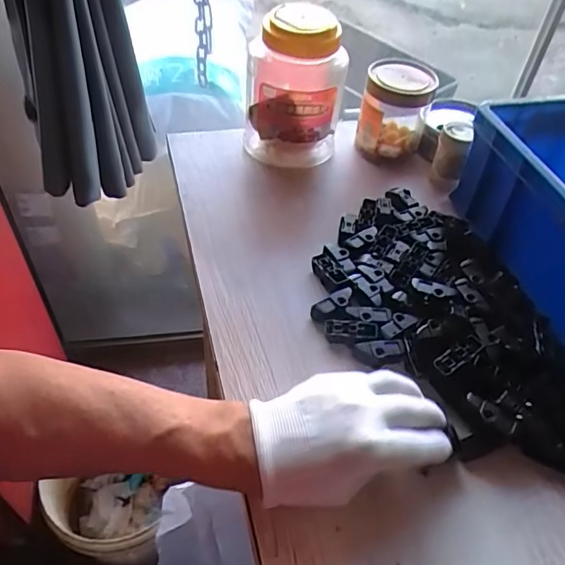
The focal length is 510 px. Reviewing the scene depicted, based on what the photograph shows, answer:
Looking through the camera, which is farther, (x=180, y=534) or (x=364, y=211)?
(x=180, y=534)

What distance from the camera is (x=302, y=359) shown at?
0.466 m

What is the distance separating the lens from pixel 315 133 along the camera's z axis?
62.5 centimetres

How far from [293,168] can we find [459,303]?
0.287 m

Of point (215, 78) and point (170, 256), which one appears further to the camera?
point (170, 256)

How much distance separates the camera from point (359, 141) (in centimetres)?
68.1

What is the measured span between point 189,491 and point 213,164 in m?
0.473

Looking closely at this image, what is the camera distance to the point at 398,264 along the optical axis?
528 millimetres

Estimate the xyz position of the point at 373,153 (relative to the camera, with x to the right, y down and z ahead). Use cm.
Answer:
(11.9, -16.8, 66.1)

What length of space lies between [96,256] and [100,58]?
702 millimetres

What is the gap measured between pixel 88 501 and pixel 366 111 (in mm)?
890

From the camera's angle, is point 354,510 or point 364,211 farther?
point 364,211

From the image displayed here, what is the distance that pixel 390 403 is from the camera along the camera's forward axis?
36.7 cm

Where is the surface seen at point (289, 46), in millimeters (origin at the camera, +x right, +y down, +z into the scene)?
(8, -263, 566)

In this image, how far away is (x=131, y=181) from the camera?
746 mm

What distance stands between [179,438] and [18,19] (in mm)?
471

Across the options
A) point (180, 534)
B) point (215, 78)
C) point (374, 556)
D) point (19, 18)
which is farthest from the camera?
point (215, 78)

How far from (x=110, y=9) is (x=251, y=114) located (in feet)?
0.639

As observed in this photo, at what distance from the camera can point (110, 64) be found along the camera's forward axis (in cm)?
59.9

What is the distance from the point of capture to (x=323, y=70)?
1.865 feet

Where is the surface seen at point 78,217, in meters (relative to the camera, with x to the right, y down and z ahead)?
(-0.457, -0.147, 1.159)

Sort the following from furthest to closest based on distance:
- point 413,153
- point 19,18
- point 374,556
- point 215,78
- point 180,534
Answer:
point 215,78 → point 180,534 → point 413,153 → point 19,18 → point 374,556

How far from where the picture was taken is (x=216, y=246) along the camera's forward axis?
0.563 metres
